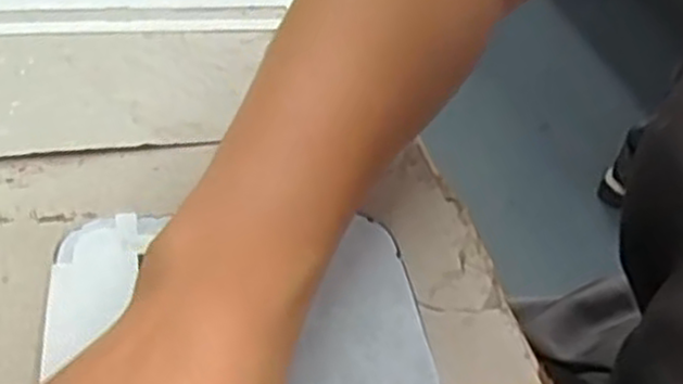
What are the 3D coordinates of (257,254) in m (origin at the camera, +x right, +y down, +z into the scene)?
(-0.024, 0.018, 0.225)

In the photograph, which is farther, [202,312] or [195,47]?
[195,47]

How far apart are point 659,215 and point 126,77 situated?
0.738ft

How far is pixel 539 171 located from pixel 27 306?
1241 mm

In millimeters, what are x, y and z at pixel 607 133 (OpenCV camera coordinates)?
(435, -96, 1430)

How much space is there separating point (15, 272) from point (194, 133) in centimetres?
9.9

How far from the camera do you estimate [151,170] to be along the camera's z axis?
0.322 meters

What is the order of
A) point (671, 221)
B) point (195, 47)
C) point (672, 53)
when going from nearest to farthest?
point (671, 221) < point (195, 47) < point (672, 53)

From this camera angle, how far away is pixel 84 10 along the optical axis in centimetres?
38.1

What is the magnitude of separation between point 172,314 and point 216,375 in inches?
0.96

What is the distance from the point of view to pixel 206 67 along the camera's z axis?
0.371 metres

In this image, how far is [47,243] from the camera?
287 mm

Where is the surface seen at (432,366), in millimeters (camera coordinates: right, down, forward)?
(30, 60, 282)

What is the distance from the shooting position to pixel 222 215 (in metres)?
0.237

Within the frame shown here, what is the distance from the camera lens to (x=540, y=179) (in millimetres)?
1435

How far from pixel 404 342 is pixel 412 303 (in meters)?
0.017

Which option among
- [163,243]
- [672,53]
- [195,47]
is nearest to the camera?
[163,243]

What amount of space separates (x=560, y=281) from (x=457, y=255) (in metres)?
1.196

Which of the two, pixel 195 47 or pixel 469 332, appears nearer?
pixel 469 332

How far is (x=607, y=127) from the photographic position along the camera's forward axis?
1.426 metres

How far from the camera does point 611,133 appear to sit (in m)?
1.431

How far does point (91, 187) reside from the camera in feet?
1.019

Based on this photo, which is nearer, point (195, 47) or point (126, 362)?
point (126, 362)
